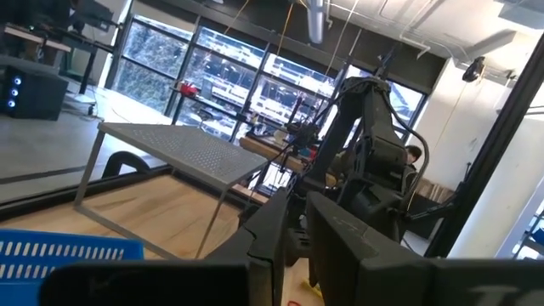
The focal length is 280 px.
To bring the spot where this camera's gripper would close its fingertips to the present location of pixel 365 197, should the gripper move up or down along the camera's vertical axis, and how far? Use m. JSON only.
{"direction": "down", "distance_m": 0.039}

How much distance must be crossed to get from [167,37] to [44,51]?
160.6cm

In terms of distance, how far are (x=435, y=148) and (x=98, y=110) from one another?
15.682 feet

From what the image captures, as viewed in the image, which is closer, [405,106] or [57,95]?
[57,95]

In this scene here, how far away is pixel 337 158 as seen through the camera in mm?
666

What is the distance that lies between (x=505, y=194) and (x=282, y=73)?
3383 millimetres

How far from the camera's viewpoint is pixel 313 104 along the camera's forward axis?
4183 millimetres

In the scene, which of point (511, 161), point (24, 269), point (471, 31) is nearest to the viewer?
point (24, 269)

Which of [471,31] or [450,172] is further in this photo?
[450,172]

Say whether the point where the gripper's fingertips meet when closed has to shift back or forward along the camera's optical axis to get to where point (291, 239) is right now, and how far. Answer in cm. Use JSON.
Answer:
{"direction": "forward", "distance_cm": 31.6}

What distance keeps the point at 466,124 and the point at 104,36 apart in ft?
17.191

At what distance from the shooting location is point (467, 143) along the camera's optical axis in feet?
12.177

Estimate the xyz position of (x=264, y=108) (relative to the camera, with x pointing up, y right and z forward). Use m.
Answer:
(0.732, -0.140, 4.282)

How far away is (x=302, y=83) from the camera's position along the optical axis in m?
4.166

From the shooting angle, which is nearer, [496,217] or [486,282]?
[486,282]

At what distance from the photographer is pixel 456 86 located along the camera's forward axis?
3.705 metres

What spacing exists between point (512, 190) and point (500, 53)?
170.4 cm

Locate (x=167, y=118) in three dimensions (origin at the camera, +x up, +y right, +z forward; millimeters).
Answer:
(601, -1734, 4460)

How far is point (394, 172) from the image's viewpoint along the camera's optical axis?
16.21 inches

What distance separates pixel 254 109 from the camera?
14.113 feet

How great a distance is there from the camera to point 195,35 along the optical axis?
425.7 cm

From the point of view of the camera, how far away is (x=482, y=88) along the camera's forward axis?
362.9 cm

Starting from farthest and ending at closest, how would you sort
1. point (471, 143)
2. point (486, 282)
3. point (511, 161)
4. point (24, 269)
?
1. point (471, 143)
2. point (511, 161)
3. point (24, 269)
4. point (486, 282)

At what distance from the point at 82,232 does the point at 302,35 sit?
418.0 centimetres

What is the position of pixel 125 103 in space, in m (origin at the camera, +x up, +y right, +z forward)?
(0.848, -2.407, 4.436)

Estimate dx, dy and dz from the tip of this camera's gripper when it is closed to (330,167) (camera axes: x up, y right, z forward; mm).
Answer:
(-11, 128, 567)

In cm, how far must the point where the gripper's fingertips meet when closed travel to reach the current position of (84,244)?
31.9
